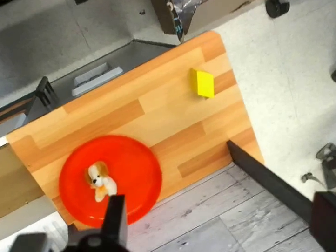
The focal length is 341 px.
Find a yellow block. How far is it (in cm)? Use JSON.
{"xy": [204, 84], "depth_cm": 54.4}
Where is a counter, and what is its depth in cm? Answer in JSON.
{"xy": [157, 100], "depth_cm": 58.2}
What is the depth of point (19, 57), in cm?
99.3
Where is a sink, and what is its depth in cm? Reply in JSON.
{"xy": [4, 228], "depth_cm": 64.6}
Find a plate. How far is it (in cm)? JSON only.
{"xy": [136, 177], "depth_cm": 60.8}
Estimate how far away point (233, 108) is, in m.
0.616
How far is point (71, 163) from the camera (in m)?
0.587
